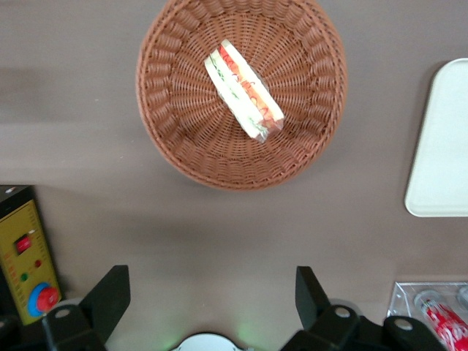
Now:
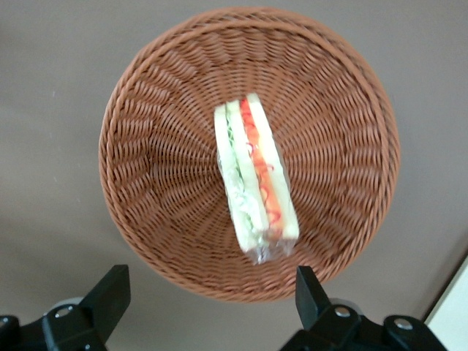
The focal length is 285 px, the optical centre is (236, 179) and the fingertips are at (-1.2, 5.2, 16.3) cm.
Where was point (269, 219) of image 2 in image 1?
[261, 113]
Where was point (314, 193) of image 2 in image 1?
[295, 93]
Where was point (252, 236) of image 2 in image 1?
[255, 127]
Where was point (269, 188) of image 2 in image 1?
[255, 95]
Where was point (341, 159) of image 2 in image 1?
[305, 59]
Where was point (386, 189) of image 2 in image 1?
[339, 67]
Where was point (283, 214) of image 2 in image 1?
[269, 107]
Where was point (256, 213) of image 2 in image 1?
[253, 114]
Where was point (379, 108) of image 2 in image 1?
[312, 12]
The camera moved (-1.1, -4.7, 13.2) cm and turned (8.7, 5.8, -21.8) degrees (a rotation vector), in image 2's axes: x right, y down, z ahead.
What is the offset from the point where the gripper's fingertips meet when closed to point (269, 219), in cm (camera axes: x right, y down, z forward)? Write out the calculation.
Same point in image 1: (261, 113)
Lens distortion: small
Without the rotation = (261, 113) rotated by (-8.7, -5.8, 21.8) degrees = (247, 165)
Disparity in y = 165 - 219 = -54 px
Pixels from centre = 165 - 179 = -14 px
Depth = (focal length * move down - pixels from centre * move ahead) / disparity = (285 * (-4.7) - (-14) * 13.2) / (-54) = (-1339.5 - (-184.8)) / (-54) = -1154.7 / (-54) = 21.4 cm
Right of the camera = (x - centre x) * depth / focal length = (269 - 236) * 21.4 / 285 = 2.5 cm
Down from the camera = (y - centre y) * depth / focal length = (219 - 179) * 21.4 / 285 = 3.0 cm
Offset = (right, down, depth) - fingertips = (2.5, 3.0, 21.4) - (-1.2, 5.2, 16.3) = (3.7, -2.2, 5.1) cm
Between the fingers? no
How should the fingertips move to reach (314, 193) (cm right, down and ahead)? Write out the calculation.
Same point in image 1: (295, 93)
Lens distortion: small
Without the rotation = (295, 93) rotated by (-8.7, -5.8, 21.8) degrees = (283, 160)
Disparity in y = 160 - 193 = -33 px
Pixels from centre = 160 - 179 = -19 px
Depth = (focal length * move down - pixels from centre * move ahead) / disparity = (285 * (-4.7) - (-19) * 13.2) / (-33) = (-1339.5 - (-250.8)) / (-33) = -1088.7 / (-33) = 33.0 cm
Right of the camera = (x - centre x) * depth / focal length = (314 - 236) * 33.0 / 285 = 9.0 cm
Down from the camera = (y - centre y) * depth / focal length = (193 - 179) * 33.0 / 285 = 1.6 cm
Offset = (right, down, depth) - fingertips = (9.0, 1.6, 33.0) - (-1.2, 5.2, 16.3) = (10.2, -3.6, 16.7) cm
Between the fingers? no
